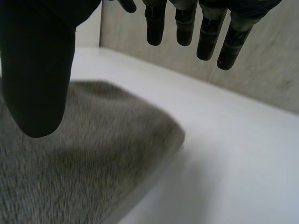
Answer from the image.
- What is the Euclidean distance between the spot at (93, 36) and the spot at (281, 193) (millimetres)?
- 878 millimetres.
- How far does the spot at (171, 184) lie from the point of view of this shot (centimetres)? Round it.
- 21 centimetres.
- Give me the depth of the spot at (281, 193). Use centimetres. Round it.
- 23 centimetres.
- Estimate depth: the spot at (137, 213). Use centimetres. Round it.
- 17 centimetres.
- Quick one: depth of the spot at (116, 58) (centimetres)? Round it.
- 76 centimetres.
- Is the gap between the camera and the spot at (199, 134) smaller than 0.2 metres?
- No.
